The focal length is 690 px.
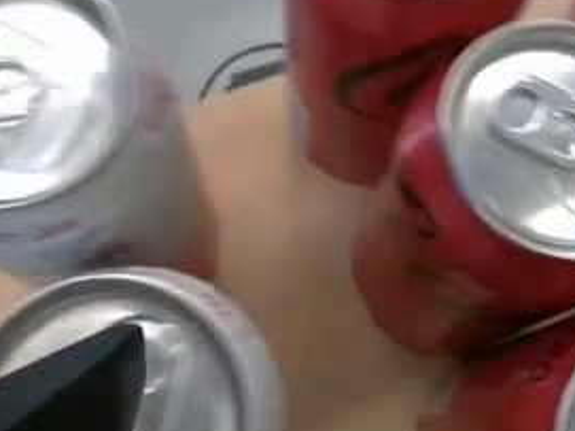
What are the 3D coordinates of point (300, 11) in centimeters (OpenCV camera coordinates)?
(0.4, -5.3, 18.0)

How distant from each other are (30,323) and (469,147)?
95 mm

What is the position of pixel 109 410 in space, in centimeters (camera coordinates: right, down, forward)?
(-2.4, 2.7, 9.5)

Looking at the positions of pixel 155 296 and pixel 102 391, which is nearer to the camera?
pixel 102 391

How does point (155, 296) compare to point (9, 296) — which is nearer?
point (155, 296)

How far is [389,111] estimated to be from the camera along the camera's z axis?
19.1 centimetres

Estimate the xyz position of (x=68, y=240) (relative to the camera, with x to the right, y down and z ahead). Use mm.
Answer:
(-46, 6, 150)

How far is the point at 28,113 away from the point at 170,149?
0.103ft

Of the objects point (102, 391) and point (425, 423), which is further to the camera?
point (425, 423)

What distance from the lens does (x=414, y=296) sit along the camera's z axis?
0.181m

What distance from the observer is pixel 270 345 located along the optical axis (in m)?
0.249

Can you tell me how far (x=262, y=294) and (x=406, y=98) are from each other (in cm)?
10.3

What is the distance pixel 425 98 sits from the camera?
0.490 ft

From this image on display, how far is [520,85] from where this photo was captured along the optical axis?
0.460 feet

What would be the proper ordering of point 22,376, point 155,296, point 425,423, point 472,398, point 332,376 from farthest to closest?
point 332,376
point 425,423
point 472,398
point 155,296
point 22,376

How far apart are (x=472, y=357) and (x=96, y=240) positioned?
13.1 centimetres

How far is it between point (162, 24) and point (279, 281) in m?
1.279

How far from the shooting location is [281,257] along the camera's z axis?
0.257m

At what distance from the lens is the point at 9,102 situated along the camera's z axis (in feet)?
0.471

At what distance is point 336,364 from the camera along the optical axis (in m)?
0.246

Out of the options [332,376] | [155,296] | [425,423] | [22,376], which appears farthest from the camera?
[332,376]

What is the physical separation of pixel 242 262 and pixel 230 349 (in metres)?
0.125

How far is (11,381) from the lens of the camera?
0.084 m
